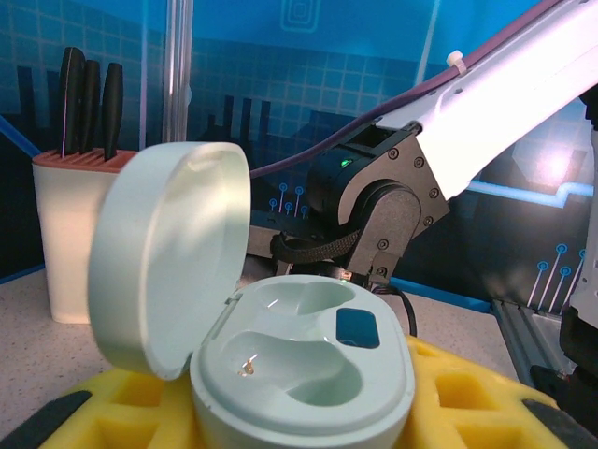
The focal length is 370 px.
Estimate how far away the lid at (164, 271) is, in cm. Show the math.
Physical span ≈ 4.4 cm
Opposite edges: (143, 371), (191, 143)
Span in the image = √((191 − 143)² + (371 − 143)²) = 233 px
Depth = focal length × physical span ÷ span in the image = 370 × 4.4 ÷ 233 = 7.0 cm
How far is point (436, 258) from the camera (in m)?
0.714
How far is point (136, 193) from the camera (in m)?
0.062
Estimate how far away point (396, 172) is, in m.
0.202
